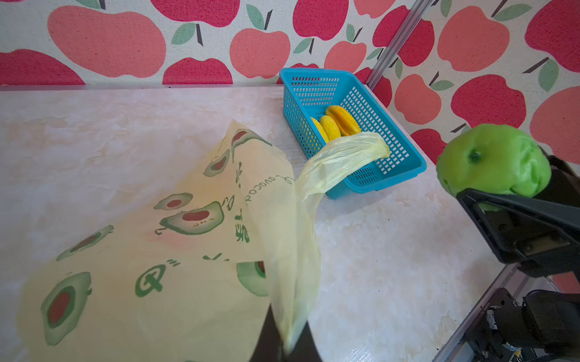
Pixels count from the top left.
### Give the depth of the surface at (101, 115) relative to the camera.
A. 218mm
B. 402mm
B.

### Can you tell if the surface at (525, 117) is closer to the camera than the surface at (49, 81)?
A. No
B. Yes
A.

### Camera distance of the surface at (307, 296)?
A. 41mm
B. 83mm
B.

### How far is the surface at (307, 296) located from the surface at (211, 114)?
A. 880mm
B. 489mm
B.

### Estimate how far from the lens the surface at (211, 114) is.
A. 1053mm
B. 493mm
B.

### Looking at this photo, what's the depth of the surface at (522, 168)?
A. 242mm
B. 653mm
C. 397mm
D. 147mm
D.

